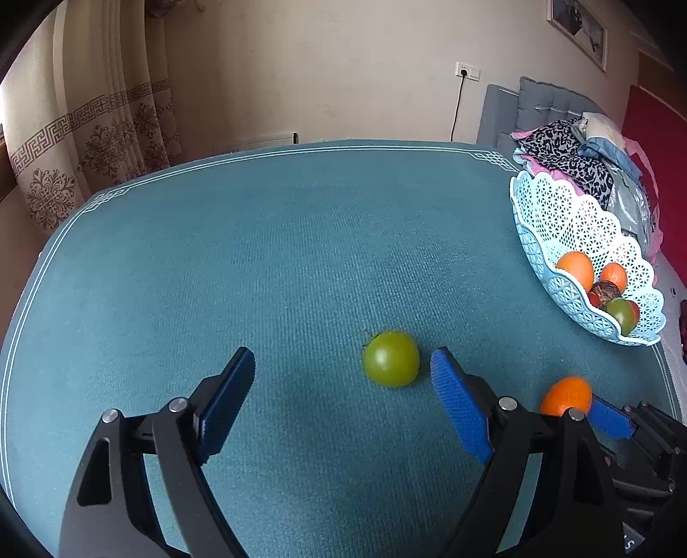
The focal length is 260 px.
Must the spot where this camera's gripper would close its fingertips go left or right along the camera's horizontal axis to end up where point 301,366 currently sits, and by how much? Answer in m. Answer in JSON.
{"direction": "left", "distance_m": 0.022}

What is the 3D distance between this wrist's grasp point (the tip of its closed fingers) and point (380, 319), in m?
0.045

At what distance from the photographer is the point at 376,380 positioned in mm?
130

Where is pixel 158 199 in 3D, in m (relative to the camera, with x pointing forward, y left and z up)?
(0.256, 0.221, 0.101)

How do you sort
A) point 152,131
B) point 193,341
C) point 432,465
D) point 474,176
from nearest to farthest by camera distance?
point 432,465, point 193,341, point 474,176, point 152,131

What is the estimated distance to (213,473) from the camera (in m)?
0.097

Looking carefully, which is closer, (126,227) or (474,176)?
(126,227)

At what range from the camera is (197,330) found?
15.1 centimetres

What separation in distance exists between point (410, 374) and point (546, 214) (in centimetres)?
25.6

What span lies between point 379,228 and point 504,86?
176.9 cm

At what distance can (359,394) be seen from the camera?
0.438 feet

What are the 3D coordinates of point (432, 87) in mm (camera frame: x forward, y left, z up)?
(1087, -499, 1059)

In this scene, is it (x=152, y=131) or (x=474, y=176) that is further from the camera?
(x=152, y=131)

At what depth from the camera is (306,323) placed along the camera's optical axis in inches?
6.35

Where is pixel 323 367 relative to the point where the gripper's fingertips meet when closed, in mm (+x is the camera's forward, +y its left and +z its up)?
(13, 10, -13)

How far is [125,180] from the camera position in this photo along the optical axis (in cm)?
47.0

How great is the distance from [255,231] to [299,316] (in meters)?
0.095

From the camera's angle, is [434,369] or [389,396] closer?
[434,369]

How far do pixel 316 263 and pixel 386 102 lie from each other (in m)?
1.334

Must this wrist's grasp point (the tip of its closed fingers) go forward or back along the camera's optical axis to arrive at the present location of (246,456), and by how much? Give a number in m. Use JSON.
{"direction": "back", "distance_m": 0.025}

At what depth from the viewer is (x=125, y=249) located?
0.640ft

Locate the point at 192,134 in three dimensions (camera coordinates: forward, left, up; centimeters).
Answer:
(100.0, 72.8, 72.7)

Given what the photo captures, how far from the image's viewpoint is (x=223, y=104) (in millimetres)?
946

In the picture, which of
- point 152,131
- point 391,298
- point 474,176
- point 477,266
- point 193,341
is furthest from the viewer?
point 152,131

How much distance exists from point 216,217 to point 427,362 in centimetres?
21.9

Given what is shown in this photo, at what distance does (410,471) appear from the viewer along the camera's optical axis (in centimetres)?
10.4

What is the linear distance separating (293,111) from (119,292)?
1236 mm
